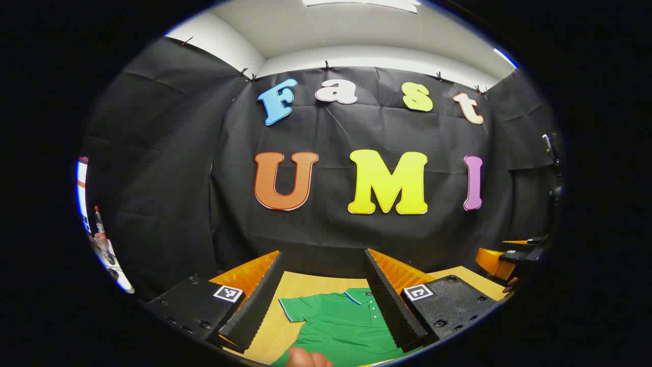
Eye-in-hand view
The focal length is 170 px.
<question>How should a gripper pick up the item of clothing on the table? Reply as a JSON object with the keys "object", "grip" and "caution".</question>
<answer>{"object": "green shirt", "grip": "pinch a fold or edge of the fabric gently", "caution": "avoid snagging or stretching the cloth"}</answer>
<question>From the camera's point of view, which is nearer: pixel (353, 72) or pixel (378, 237)?</question>
<answer>pixel (378, 237)</answer>
<question>Find the depth of the light wooden table seen at (316, 283).</question>
<answer>54.5cm</answer>
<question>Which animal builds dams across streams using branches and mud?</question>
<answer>The beaver builds dams from branches and mud.</answer>
<question>In the actual world, the light wooden table seen at (316, 283) is how far from pixel (378, 237)?</question>
<answer>32.9cm</answer>
<question>Could you estimate how far pixel (403, 186) is from the camera?</question>
<answer>61.4cm</answer>
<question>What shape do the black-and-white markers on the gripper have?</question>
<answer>The markers are square.</answer>
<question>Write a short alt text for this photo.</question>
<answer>A fisheye view of a two-jawed gripper over a green shirt on a table, with colourful letters on a black cloth backdrop.</answer>
